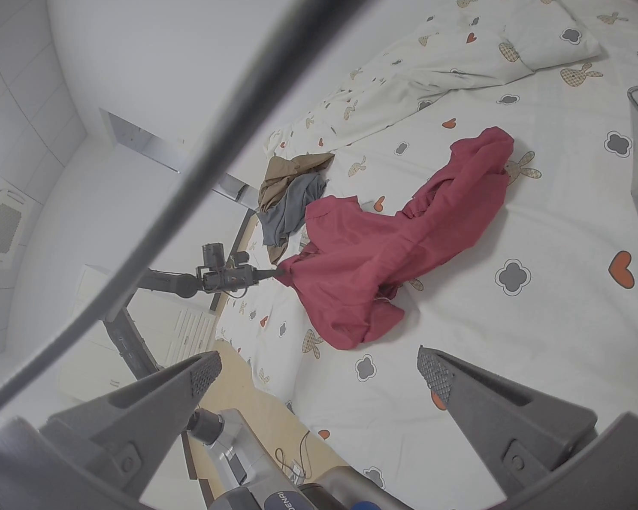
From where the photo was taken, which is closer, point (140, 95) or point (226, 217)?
point (140, 95)

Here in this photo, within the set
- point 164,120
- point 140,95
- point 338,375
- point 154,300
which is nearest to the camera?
point 338,375

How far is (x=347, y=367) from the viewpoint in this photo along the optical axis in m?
0.403

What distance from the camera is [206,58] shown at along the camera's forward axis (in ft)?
3.243

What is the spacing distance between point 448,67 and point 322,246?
545mm

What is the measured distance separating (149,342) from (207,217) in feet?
6.486

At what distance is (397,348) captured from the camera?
337 mm

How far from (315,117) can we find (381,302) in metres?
1.032

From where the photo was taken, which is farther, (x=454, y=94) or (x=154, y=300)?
(x=154, y=300)

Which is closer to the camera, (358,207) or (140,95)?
(358,207)

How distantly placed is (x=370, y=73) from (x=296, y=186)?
612 millimetres

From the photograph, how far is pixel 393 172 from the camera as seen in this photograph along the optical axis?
20.38 inches

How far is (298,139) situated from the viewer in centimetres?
112.9

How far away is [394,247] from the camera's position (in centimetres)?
29.3

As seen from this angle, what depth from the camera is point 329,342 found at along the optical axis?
42.1 cm

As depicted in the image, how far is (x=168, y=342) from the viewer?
2303 millimetres

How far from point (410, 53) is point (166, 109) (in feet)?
6.542

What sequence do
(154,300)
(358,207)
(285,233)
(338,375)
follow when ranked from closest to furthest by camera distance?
(338,375)
(358,207)
(285,233)
(154,300)

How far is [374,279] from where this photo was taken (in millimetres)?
315

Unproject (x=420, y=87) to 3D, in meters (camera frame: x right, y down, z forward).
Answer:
(0.269, -0.438, 0.462)

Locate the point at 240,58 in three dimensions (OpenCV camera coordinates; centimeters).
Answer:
(-45.3, -112.1, 96.1)

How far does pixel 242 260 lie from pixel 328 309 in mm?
269

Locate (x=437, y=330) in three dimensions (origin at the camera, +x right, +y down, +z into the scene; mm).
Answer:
(174, 111, 295)
